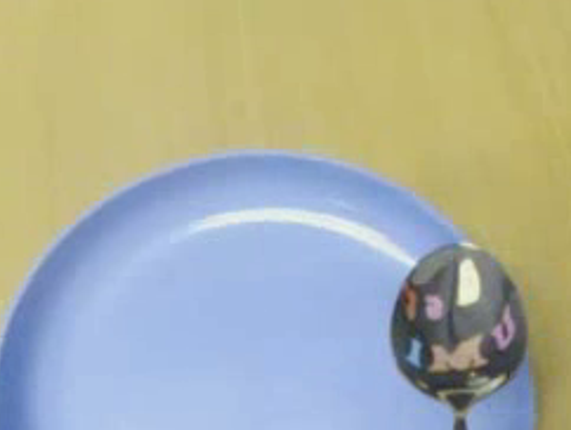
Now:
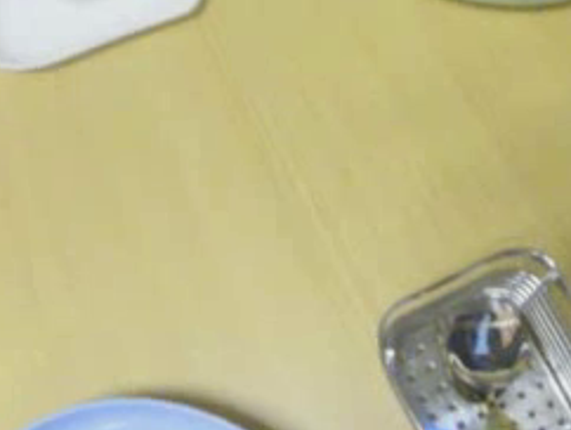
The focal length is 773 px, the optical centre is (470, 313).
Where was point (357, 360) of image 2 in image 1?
[550, 192]
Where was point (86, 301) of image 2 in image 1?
[268, 80]
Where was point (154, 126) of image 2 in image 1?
out of view
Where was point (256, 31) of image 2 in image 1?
out of view
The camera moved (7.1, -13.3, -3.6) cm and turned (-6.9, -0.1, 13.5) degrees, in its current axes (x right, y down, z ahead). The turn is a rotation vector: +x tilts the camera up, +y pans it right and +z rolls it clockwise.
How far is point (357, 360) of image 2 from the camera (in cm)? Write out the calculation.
Same point in image 1: (550, 192)
Lens distortion: too large to triangulate
Depth ≈ 37.2 cm
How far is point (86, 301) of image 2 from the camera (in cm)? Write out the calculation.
Same point in image 1: (268, 80)
Lens distortion: too large to triangulate
Depth ≈ 36.2 cm
